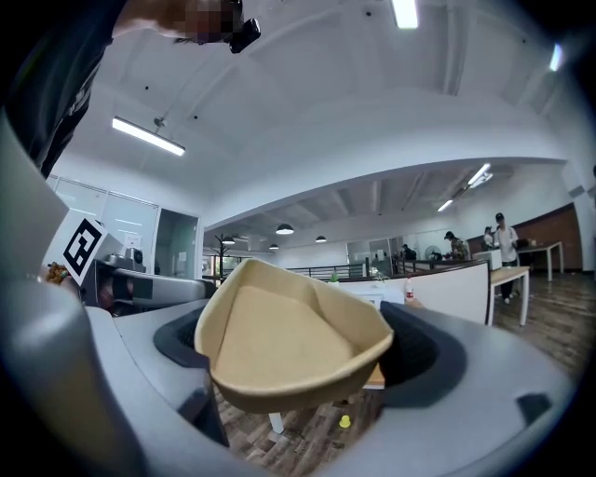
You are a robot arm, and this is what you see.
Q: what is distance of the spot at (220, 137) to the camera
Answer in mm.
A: 2226 mm.
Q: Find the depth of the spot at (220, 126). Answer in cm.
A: Somewhere near 198.5 cm.
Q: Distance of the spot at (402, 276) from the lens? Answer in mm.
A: About 1173 mm.
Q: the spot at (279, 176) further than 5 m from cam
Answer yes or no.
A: No.
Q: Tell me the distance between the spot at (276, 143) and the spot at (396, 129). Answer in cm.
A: approx 197.2 cm
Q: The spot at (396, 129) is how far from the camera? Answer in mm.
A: The spot at (396, 129) sits about 1359 mm away.
